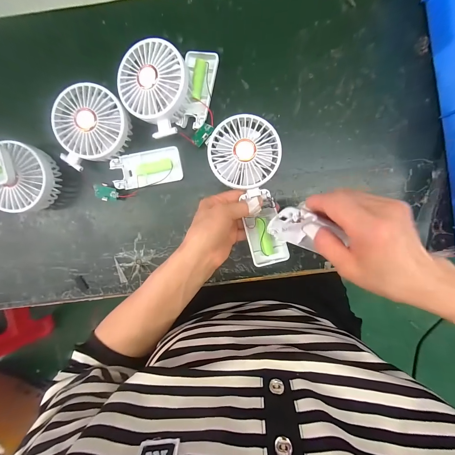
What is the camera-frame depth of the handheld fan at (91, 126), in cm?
30.5
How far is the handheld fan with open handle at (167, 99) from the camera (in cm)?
29.5
